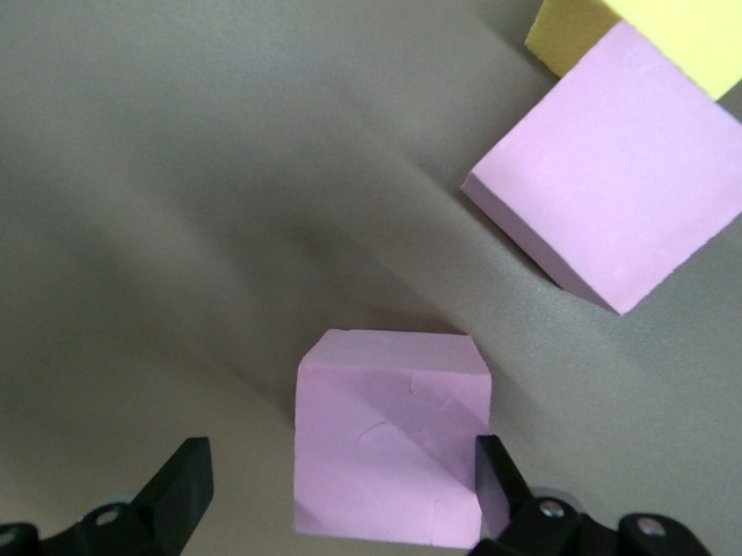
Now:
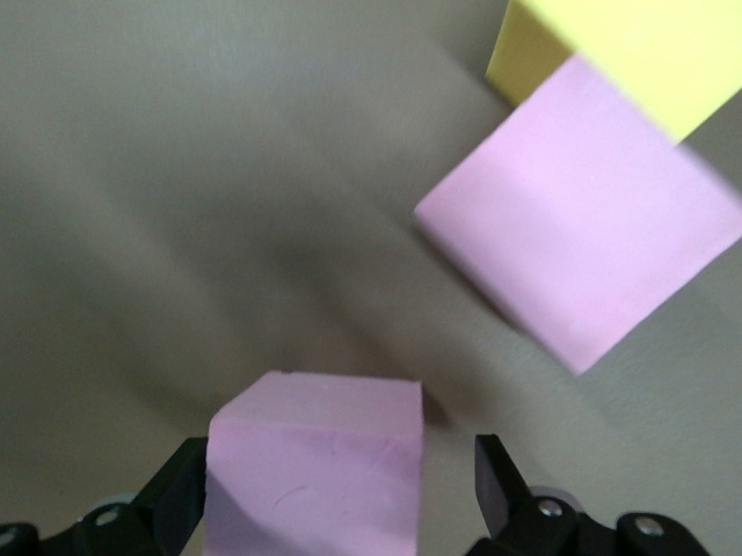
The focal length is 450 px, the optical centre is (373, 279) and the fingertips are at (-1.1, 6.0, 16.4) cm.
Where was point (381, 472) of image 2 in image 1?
[455, 406]
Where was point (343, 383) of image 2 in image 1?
[397, 338]
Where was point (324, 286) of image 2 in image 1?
[373, 251]
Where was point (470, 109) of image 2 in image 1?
[509, 78]
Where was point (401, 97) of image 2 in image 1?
[443, 70]
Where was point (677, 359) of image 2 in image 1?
[708, 307]
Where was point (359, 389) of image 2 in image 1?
[414, 342]
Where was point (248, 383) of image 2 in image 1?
[316, 339]
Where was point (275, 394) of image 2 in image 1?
[344, 346]
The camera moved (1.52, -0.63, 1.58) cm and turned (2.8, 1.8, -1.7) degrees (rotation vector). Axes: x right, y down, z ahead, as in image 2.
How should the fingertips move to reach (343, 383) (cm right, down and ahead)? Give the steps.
Match in image 1: (397, 338)
Lens distortion: small
Without the rotation = (397, 338) rotated by (-2.8, -1.8, 1.7) degrees = (381, 361)
Parallax in x = 381 - 343 = 38 px
Pixels from centre = 381 - 373 = 8 px
Depth = (focal length · move right - pixels from centre · move ahead) / parallax = (450 · 1.52 - 8 · 1.58) / 38 = (684 - 12.64) / 38 = 671.36 / 38 = 17.7 cm
Right of the camera = (x - centre x) · depth / focal length = (343 - 373) · 17.7 / 450 = -1.2 cm
Down from the camera = (y - centre y) · depth / focal length = (383 - 279) · 17.7 / 450 = 4.1 cm
From the fingertips = (right, down, depth) - fingertips = (-1.2, 4.1, 17.7) - (-1.1, 6.0, 16.4) = (-0.1, -1.9, 1.3) cm
Is that point where the fingertips would close? no
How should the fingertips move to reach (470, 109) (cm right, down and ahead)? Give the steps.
Match in image 1: (509, 78)
Lens distortion: small
Without the rotation = (509, 78) rotated by (-2.8, -1.8, 1.7) degrees = (497, 109)
Parallax in x = 497 - 470 = 27 px
Pixels from centre = 497 - 373 = 124 px
Depth = (focal length · move right - pixels from centre · move ahead) / parallax = (450 · 1.52 - 124 · 1.58) / 27 = (684 - 195.92) / 27 = 488.08 / 27 = 18.1 cm
Right of the camera = (x - centre x) · depth / focal length = (470 - 373) · 18.1 / 450 = 3.9 cm
Down from the camera = (y - centre y) · depth / focal length = (109 - 279) · 18.1 / 450 = -6.8 cm
From the fingertips = (right, down, depth) - fingertips = (3.9, -6.8, 18.1) - (-1.1, 6.0, 16.4) = (5.0, -12.8, 1.7) cm
Is that point where the fingertips would close? no
